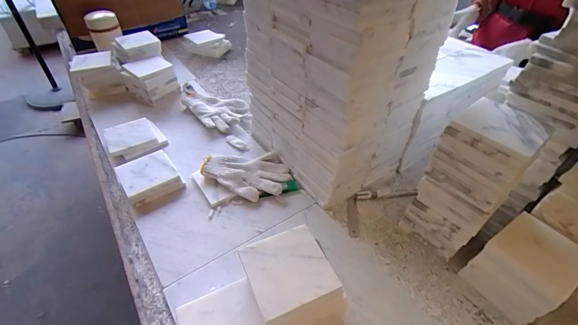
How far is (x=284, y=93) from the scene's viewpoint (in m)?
0.58

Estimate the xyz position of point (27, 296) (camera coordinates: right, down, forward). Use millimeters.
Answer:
(-1096, 561, 1298)

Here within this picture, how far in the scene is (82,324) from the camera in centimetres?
122.4

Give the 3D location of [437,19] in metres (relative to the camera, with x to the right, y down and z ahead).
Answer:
(0.219, -0.211, 0.458)

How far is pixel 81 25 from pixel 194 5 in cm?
58.2

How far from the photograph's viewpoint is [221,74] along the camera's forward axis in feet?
3.33

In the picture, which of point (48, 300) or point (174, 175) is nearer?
point (174, 175)

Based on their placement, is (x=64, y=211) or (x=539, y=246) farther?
(x=64, y=211)

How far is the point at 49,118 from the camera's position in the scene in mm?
2134

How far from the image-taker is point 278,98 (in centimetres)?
60.9

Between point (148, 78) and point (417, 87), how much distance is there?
2.137 ft

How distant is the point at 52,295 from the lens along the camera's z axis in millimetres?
1289

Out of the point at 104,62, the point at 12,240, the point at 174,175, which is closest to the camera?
the point at 174,175

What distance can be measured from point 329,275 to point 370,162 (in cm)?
28.4

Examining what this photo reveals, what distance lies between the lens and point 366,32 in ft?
1.26

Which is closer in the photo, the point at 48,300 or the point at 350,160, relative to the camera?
the point at 350,160

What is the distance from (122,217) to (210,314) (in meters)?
0.31

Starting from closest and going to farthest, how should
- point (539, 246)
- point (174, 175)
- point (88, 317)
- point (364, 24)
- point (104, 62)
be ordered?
point (364, 24) → point (539, 246) → point (174, 175) → point (104, 62) → point (88, 317)

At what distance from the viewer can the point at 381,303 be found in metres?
0.47

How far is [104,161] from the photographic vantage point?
703 millimetres

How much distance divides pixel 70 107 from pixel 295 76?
225.5 centimetres

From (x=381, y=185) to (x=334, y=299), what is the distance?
342mm

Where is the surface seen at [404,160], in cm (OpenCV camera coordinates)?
(25.5, -0.4, 68.3)
